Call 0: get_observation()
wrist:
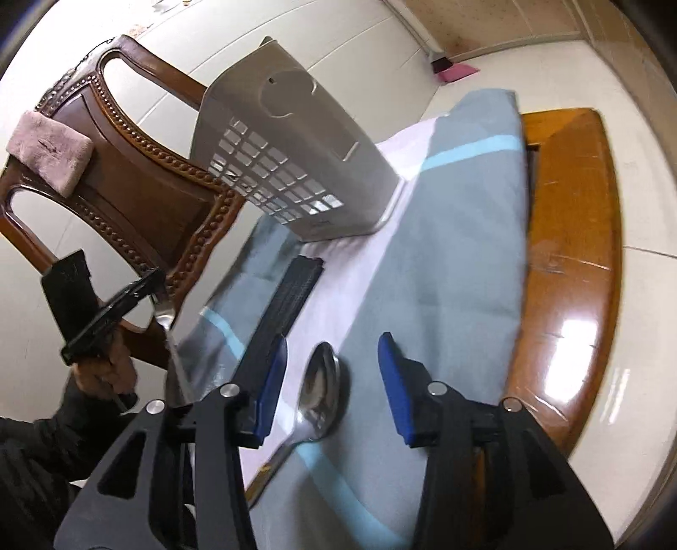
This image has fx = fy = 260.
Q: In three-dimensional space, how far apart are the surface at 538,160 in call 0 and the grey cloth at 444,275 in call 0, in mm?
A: 105 mm.
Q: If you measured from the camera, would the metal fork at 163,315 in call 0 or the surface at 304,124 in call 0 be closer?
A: The surface at 304,124 in call 0.
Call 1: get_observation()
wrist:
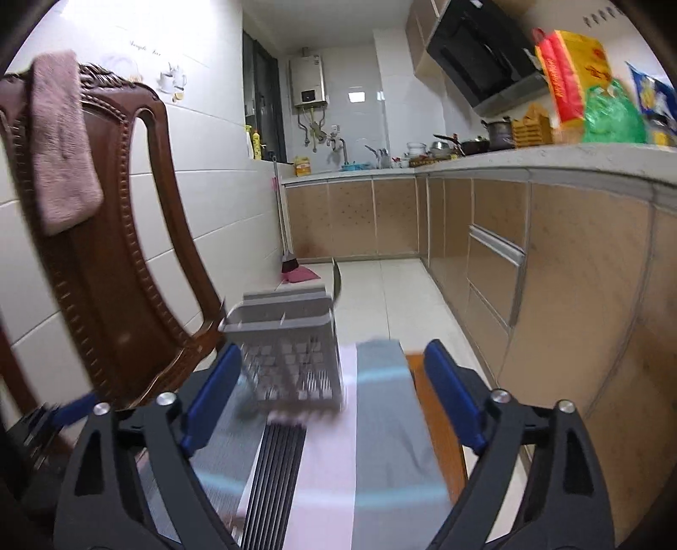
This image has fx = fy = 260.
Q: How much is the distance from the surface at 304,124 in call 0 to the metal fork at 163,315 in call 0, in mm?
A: 232 mm.
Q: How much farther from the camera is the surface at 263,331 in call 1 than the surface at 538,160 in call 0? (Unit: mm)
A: 175 mm.
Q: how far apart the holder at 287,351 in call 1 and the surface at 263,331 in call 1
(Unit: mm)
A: 38 mm.
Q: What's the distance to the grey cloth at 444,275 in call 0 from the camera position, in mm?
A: 139 mm.
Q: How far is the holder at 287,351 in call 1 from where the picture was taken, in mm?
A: 305 mm.
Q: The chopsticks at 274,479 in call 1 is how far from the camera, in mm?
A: 233 mm.
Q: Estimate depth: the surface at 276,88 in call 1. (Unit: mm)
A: 2203 mm.
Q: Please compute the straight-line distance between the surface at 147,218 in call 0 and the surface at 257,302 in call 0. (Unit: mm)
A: 204 mm.
